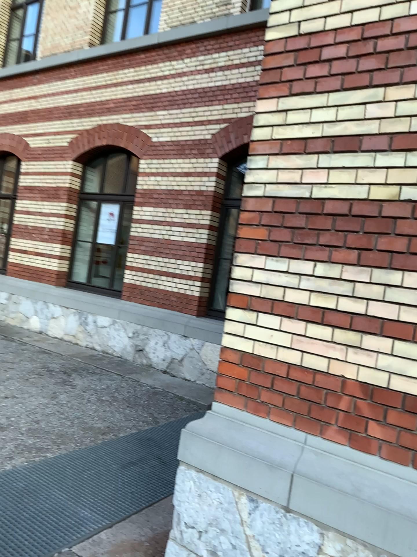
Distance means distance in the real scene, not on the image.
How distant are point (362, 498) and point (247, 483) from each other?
1.65ft

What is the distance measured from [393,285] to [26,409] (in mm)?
3918

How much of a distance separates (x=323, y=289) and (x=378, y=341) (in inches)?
12.5

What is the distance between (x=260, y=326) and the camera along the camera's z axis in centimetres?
223

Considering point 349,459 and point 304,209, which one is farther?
point 304,209

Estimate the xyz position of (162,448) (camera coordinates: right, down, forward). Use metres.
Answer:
(-0.41, 1.61, 4.25)

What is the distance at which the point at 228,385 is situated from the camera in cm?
232

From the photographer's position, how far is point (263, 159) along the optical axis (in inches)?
90.0

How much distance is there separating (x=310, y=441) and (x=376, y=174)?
3.93ft

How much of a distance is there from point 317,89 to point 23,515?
2976 mm

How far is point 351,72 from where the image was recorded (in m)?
2.08

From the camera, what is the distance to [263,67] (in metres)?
2.34

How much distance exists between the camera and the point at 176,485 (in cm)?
231

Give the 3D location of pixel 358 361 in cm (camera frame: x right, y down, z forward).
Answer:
(64, 38, 196)

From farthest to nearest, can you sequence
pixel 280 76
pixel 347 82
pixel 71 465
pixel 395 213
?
1. pixel 71 465
2. pixel 280 76
3. pixel 347 82
4. pixel 395 213

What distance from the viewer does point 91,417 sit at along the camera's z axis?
4719 mm

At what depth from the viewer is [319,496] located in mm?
1911

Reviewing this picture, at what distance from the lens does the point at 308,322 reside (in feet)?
6.88

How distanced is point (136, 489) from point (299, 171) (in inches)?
101

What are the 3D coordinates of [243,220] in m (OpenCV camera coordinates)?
(0.18, -0.26, 2.30)

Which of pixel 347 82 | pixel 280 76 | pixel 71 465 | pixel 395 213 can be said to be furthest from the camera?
pixel 71 465

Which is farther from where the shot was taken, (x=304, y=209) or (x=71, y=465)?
(x=71, y=465)
